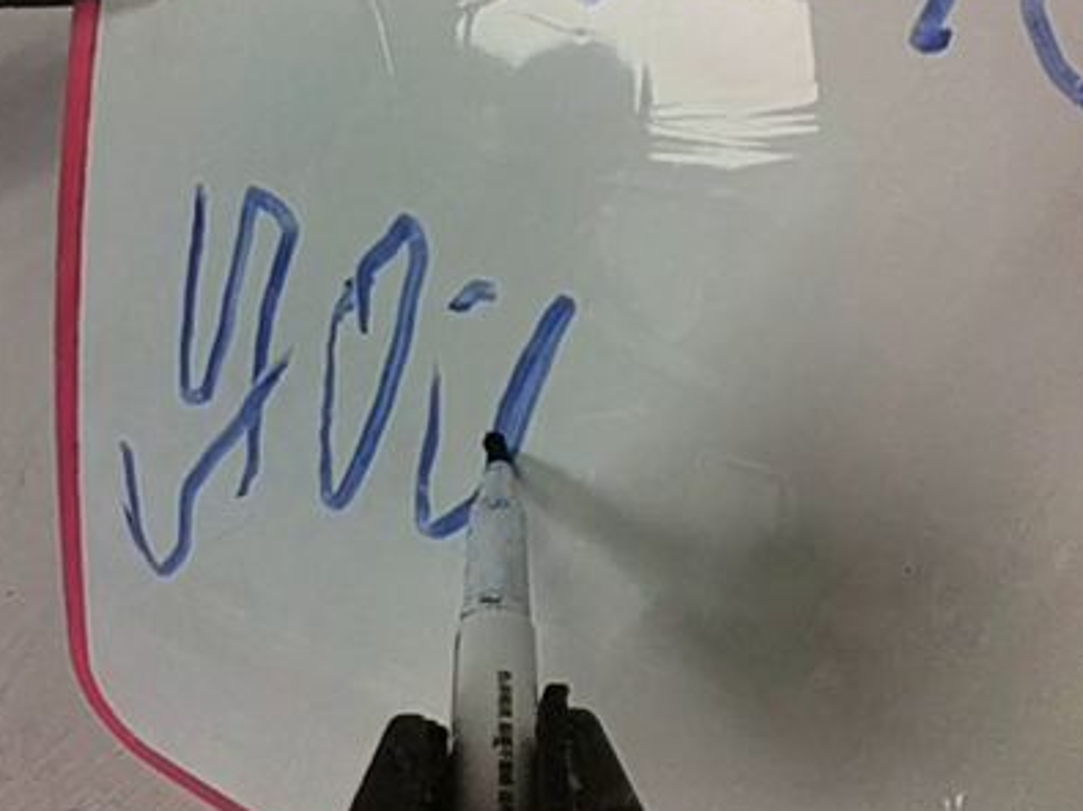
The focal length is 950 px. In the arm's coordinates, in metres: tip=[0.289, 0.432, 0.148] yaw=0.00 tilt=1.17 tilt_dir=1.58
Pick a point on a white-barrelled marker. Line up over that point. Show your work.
White-barrelled marker: pixel (489, 579)
Spot straight below the gripper: (506, 751)
Offset right in the picture ≈ -0.002 m
Offset up in the picture ≈ 0.024 m
Picture right, in the arm's axes = (cos(yaw), sin(yaw)) = (cos(0.00), sin(0.00)) = (1.000, 0.000)
Picture up, in the arm's axes = (-sin(yaw), cos(yaw)) = (0.000, 1.000)
Move = offset right * picture right + offset up * picture up = -0.002 * (1.000, 0.000) + 0.024 * (0.000, 1.000) = (-0.002, 0.024) m
Goal = tip + move = (0.289, 0.432) + (-0.002, 0.024) = (0.287, 0.456) m
Distance to move = sqrt((-0.002)^2 + 0.024^2) = 0.024 m
Lined up before the move (within 0.02 m)? 0.024 >= 0.02, so no
